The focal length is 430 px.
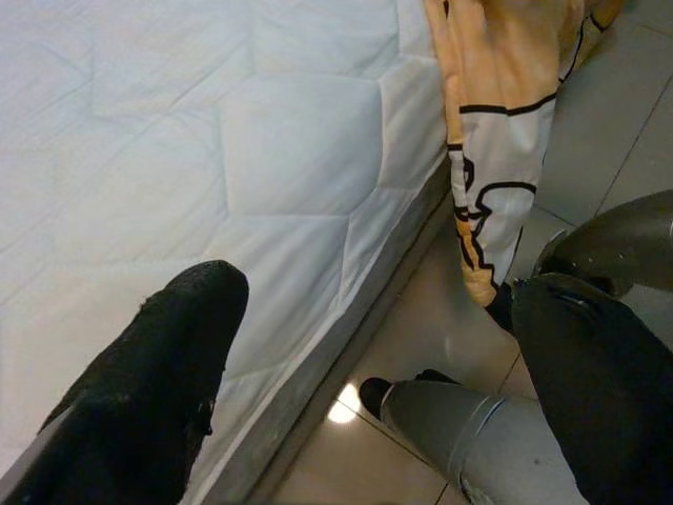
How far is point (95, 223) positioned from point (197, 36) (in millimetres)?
158

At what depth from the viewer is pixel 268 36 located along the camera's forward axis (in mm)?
318

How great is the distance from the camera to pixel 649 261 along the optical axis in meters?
0.39

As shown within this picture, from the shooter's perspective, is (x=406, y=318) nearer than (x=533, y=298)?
No

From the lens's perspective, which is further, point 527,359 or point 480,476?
point 480,476

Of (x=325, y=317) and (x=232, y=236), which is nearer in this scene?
(x=232, y=236)

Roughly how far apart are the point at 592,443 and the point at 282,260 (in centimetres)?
24.6

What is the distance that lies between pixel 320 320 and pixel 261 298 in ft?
0.21

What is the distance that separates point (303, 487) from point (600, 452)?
2.632ft

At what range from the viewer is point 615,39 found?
95.1 cm

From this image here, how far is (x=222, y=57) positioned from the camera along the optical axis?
315mm

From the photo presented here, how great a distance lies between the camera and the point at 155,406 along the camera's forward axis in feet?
0.20

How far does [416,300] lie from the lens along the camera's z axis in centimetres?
85.7

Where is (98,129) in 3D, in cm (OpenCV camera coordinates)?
(-17.2, -9.1, 30.5)

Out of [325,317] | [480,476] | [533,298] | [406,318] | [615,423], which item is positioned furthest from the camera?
[406,318]

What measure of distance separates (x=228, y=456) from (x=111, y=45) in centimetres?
31.9

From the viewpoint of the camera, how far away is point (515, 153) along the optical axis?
0.39 metres

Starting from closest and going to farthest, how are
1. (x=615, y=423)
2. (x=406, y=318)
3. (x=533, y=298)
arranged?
(x=615, y=423)
(x=533, y=298)
(x=406, y=318)

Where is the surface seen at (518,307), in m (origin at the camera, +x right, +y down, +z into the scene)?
(0.042, 0.012, 0.100)

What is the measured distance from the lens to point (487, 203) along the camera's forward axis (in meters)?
0.41

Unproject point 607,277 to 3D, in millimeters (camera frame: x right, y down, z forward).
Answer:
(296, 22, 473)

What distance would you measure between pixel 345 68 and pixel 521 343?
0.907 feet

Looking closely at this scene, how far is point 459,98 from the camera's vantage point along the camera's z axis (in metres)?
0.35
